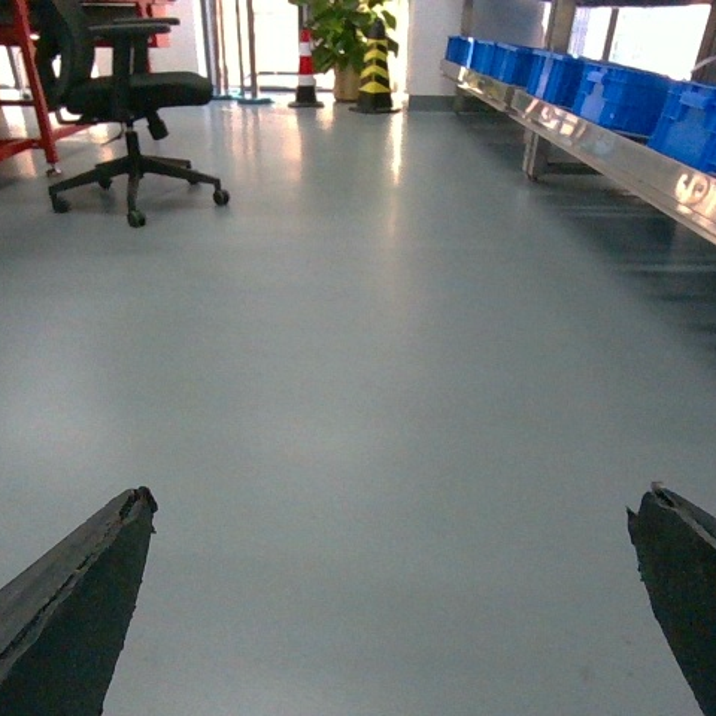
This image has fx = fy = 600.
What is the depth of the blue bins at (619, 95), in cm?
164.3
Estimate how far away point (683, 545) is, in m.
0.085
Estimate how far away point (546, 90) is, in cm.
209.8
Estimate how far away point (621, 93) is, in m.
1.585
